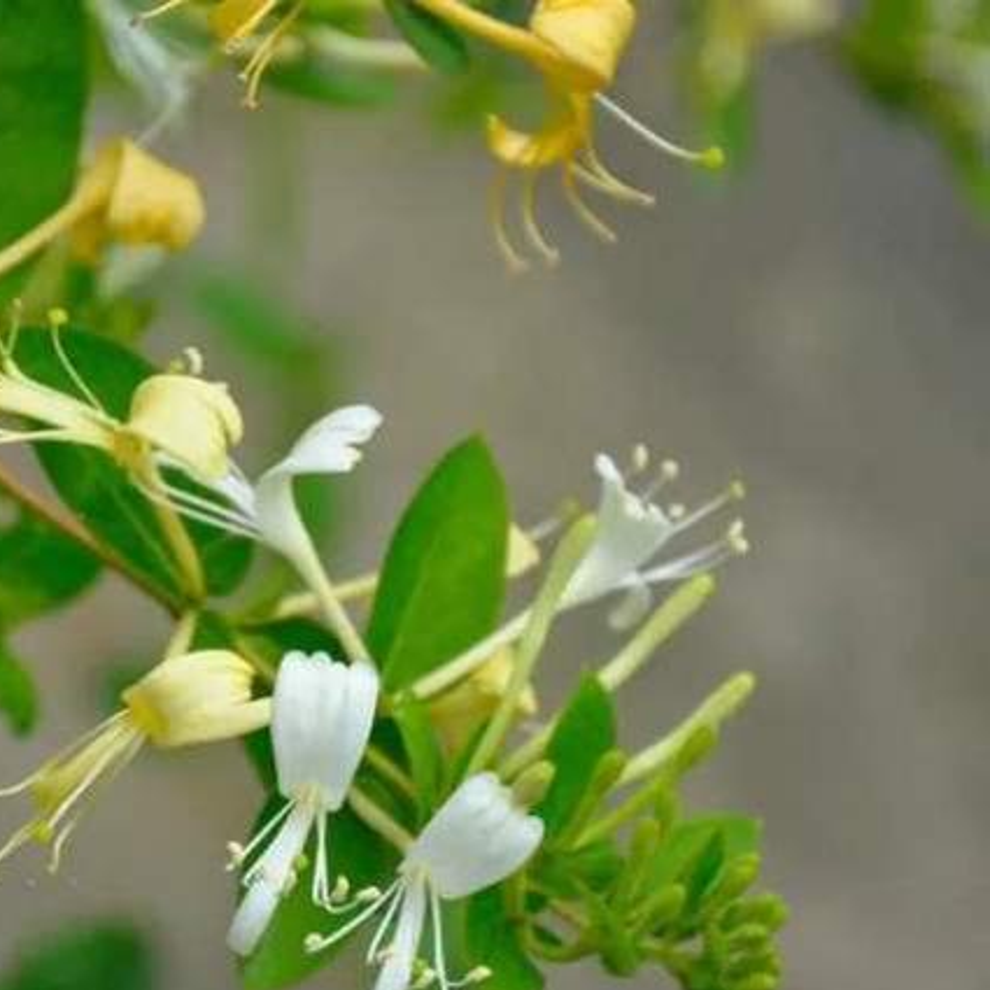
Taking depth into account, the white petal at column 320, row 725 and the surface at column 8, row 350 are 6.4cm apart.
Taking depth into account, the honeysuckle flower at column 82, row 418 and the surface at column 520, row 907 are 7.6cm apart.
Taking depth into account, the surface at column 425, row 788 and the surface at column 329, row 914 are 1.8cm apart.
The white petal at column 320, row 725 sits 43.6cm from the camera.
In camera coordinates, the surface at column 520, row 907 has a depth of 46.2cm.
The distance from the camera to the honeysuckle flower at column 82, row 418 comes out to 45.5cm.
